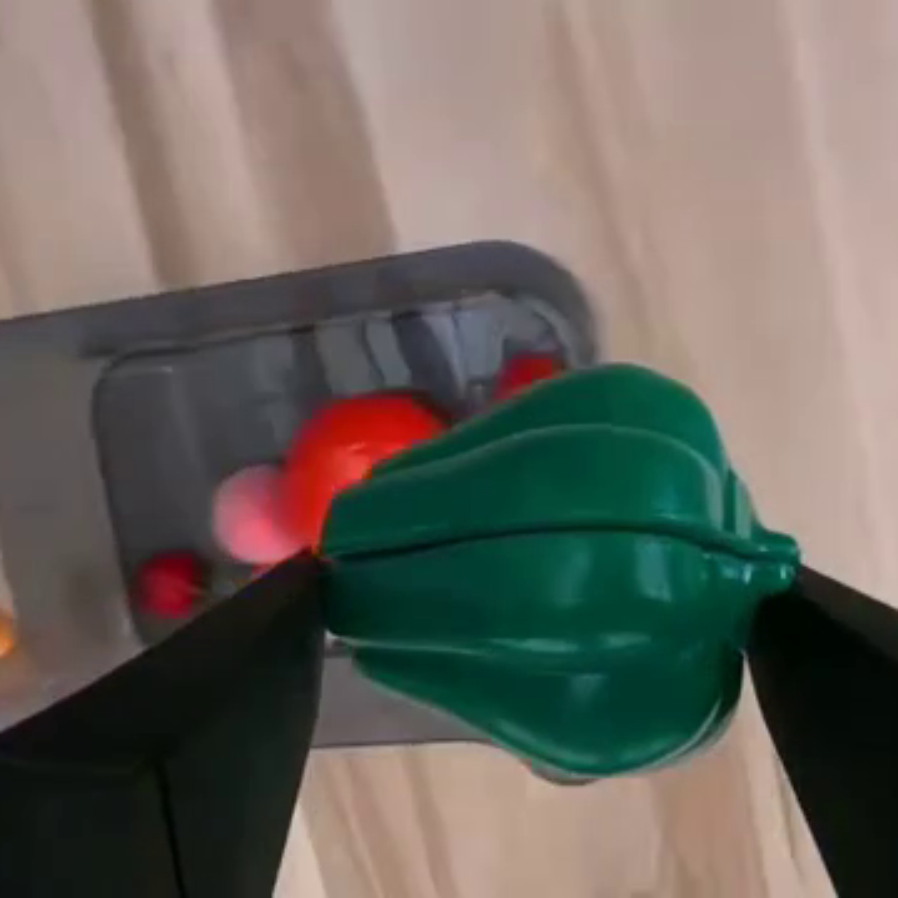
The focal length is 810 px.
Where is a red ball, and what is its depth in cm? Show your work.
Location: (360, 427)
Edge pixels: (282, 509), (406, 397)
Size in the image = √((406 - 282)² + (509 - 397)²) = 167 px
Physical size ≈ 5.3 cm
Distance = focal length × physical size / size in the image = 810 × 5.3 / 167 = 25.7 cm
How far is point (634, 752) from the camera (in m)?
0.092
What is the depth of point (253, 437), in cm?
28.8
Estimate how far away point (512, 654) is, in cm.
8.9
